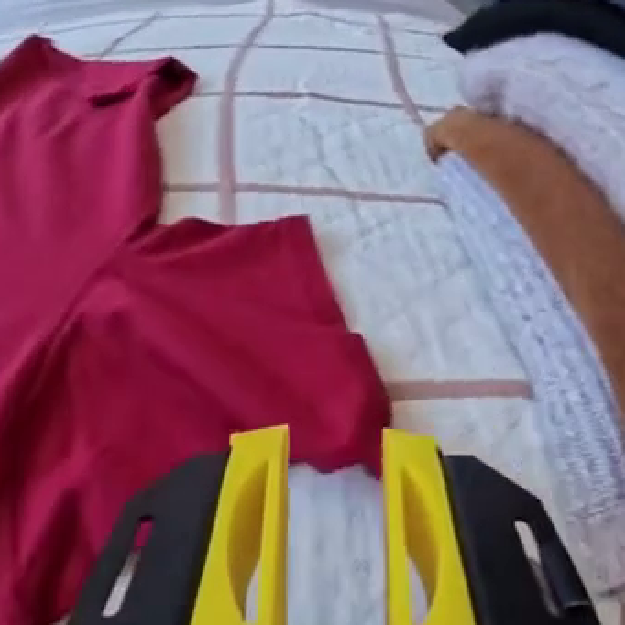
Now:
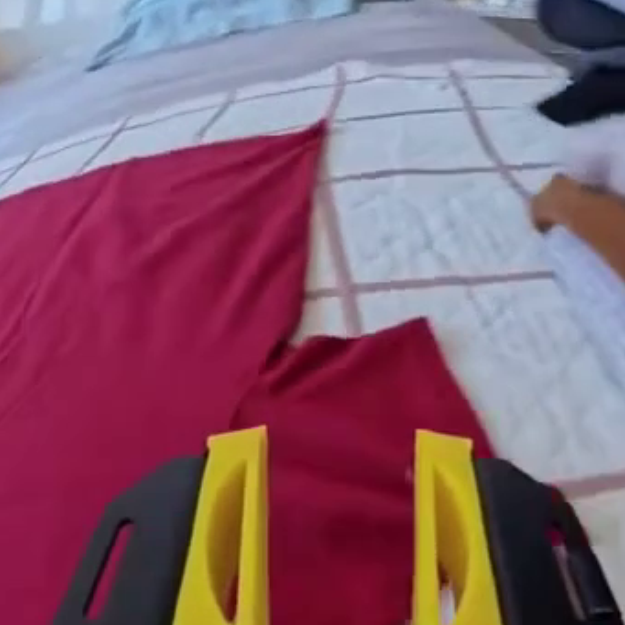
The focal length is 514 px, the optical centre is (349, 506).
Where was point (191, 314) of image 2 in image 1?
[66, 195]
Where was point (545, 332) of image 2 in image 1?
[422, 248]
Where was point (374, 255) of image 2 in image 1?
[262, 161]
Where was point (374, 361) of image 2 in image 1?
[246, 249]
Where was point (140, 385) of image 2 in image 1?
[0, 257]
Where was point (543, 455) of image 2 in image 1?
[403, 353]
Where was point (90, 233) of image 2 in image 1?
out of view
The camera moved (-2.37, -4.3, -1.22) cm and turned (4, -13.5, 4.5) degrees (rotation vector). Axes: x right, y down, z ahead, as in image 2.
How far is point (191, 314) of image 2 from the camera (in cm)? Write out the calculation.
In image 1: (66, 195)
Lens distortion: too large to triangulate
Depth: about 38.3 cm
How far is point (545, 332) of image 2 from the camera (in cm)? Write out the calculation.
In image 1: (422, 248)
Lens distortion: too large to triangulate
Depth: about 34.9 cm
